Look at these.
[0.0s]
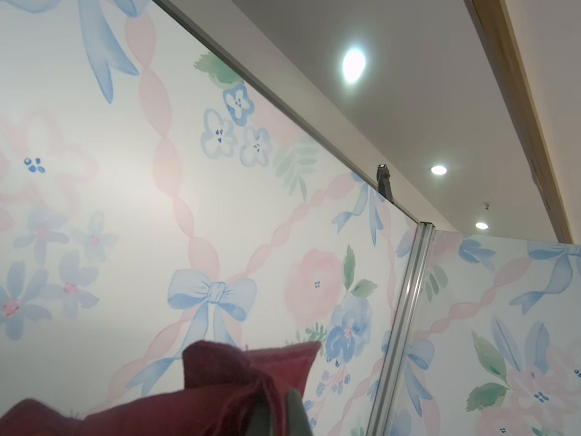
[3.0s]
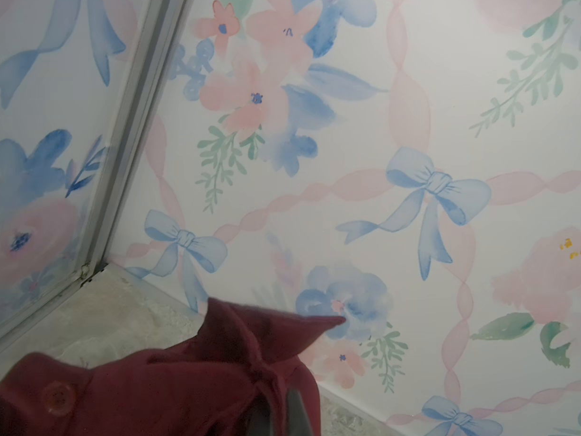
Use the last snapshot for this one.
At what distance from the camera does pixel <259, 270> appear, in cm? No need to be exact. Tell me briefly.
It's 52 centimeters away.
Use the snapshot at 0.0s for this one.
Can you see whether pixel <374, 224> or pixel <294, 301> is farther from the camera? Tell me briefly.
pixel <374, 224>
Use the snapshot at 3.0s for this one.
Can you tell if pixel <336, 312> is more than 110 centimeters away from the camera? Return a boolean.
False
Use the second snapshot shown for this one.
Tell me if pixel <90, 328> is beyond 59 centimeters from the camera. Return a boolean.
False
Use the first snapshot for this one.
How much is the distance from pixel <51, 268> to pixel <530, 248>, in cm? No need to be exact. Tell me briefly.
Best guess: 83 centimeters.
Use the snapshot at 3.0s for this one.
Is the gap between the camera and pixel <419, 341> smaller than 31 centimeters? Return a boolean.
False
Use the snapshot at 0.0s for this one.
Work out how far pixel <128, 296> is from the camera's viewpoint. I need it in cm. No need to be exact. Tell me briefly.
The camera is 37 centimeters from pixel <128, 296>.
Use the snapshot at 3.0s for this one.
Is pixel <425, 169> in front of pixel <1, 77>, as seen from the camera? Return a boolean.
False
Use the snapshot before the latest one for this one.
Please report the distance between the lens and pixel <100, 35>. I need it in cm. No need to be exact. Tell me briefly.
About 33 centimeters from the camera.
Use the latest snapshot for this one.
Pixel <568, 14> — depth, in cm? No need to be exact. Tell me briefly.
That's 37 centimeters.
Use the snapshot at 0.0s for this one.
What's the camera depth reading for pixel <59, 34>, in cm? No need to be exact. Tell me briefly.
30 centimeters, roughly.
